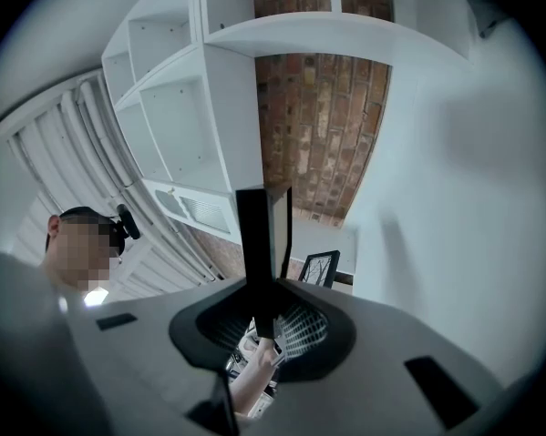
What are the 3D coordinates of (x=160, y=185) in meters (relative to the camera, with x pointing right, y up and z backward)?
(-0.543, 0.157, -0.545)

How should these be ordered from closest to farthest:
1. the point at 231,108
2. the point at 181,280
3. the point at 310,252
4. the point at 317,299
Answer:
the point at 317,299
the point at 231,108
the point at 310,252
the point at 181,280

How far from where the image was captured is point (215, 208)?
1.705 feet

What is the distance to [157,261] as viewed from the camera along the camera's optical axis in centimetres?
175.3

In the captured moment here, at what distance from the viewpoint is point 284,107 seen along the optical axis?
44.7 centimetres

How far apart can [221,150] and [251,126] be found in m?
0.179

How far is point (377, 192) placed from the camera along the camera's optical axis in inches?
18.52

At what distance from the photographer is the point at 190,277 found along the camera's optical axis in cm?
258.2

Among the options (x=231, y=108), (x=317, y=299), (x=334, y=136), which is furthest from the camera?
(x=334, y=136)

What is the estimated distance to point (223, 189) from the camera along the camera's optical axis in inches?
17.78

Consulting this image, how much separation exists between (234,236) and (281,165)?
0.402 metres

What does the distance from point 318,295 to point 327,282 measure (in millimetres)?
264

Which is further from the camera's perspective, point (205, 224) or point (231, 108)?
point (205, 224)

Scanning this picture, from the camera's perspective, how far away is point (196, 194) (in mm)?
480

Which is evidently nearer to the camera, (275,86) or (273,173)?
(275,86)

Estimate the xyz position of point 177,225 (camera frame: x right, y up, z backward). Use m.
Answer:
(-1.274, -0.104, -1.615)

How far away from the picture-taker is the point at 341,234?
670 mm

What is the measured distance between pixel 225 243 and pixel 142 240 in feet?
3.896

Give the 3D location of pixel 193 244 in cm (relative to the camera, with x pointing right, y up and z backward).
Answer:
(-128.2, -43.7, -203.3)

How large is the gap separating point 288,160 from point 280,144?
85 mm

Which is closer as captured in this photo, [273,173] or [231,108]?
[231,108]

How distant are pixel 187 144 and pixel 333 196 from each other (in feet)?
2.435

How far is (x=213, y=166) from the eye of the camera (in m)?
0.593
